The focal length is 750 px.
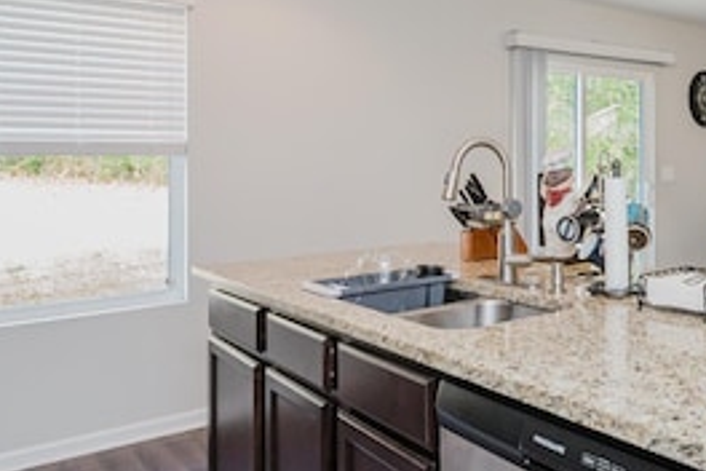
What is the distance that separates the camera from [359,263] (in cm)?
272

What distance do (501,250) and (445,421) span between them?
898mm

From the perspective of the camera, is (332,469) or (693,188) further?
(693,188)

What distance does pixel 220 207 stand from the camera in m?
3.93

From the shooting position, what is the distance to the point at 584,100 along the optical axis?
525 centimetres

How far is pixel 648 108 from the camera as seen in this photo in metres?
5.53

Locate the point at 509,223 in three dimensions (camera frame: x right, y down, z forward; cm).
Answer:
(51, -4, 234)

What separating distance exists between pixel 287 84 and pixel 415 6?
37.9 inches

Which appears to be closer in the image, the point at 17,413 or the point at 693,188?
the point at 17,413

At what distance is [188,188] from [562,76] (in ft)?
8.98

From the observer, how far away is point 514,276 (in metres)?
2.28

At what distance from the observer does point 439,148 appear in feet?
14.9

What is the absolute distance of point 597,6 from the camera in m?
5.15

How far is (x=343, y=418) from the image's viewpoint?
1.92 metres

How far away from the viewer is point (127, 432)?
3.82 meters

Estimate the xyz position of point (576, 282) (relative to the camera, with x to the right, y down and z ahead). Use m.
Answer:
(0.68, 0.14, 2.19)

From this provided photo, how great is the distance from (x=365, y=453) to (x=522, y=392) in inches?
25.8

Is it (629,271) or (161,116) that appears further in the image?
(161,116)

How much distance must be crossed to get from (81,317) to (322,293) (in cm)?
182

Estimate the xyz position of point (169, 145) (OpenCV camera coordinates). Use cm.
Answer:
(-82, -44, 381)

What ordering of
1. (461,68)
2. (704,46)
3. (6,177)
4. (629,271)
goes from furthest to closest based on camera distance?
1. (704,46)
2. (461,68)
3. (6,177)
4. (629,271)

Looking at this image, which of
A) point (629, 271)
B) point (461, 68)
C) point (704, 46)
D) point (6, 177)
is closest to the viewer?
point (629, 271)

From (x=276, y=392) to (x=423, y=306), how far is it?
52 cm
